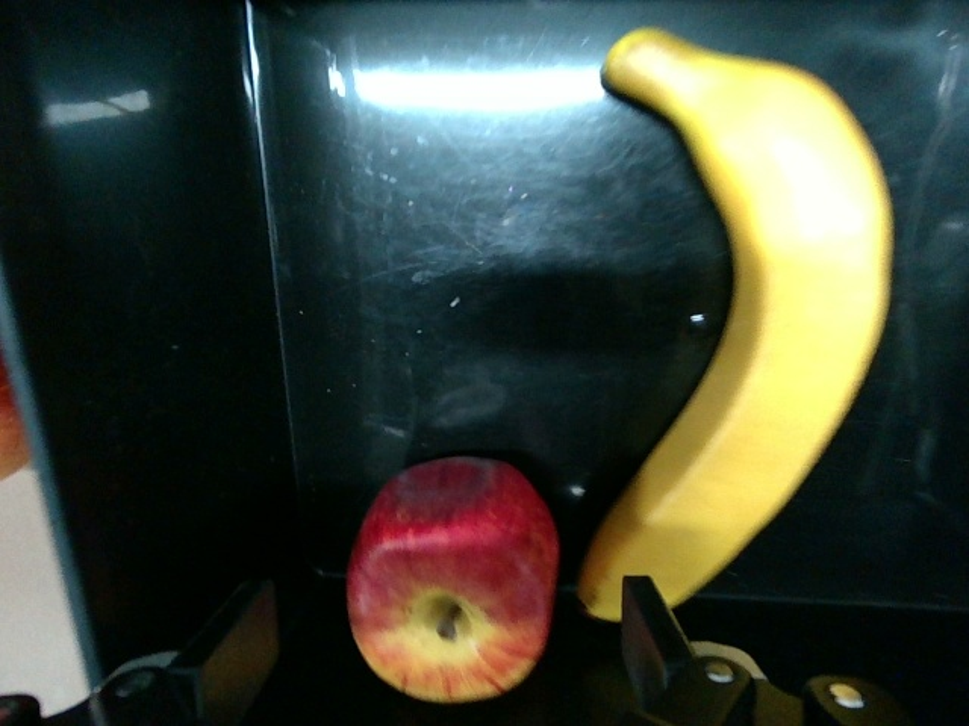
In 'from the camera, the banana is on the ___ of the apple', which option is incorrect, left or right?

Left

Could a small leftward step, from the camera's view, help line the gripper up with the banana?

No

